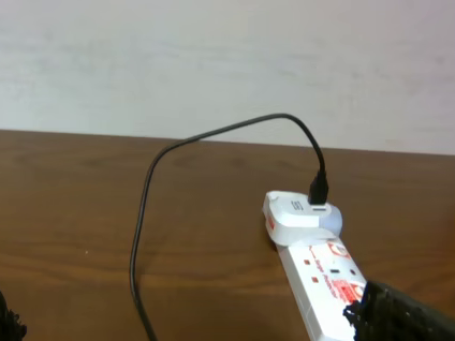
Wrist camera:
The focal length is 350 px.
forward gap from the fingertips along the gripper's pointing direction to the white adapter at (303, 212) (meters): 0.223
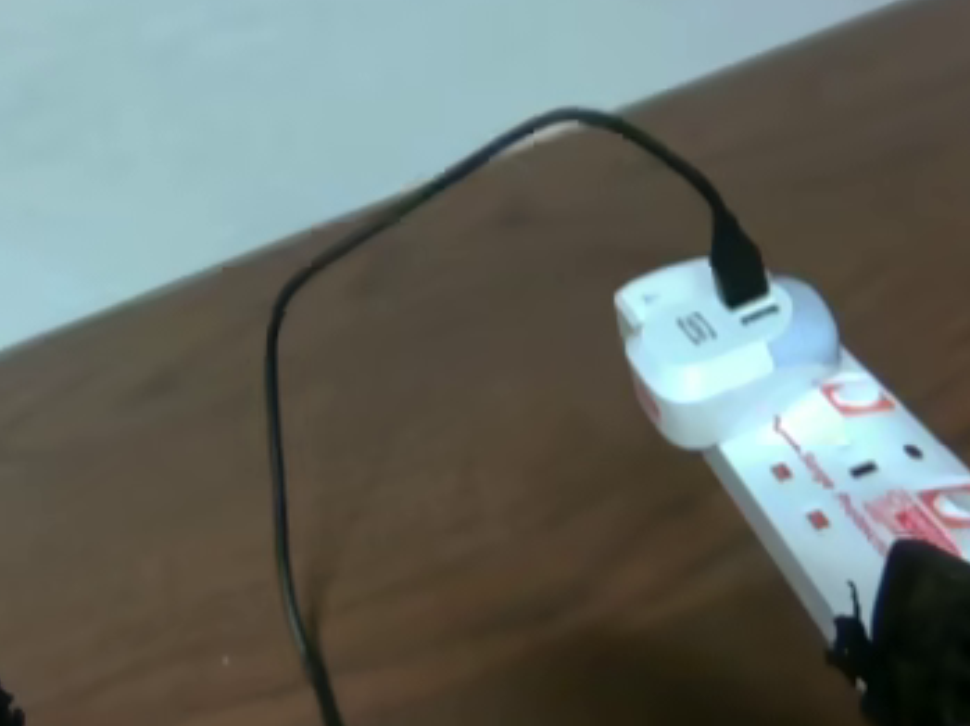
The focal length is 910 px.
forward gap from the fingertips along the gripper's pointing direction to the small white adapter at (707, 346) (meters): 0.207
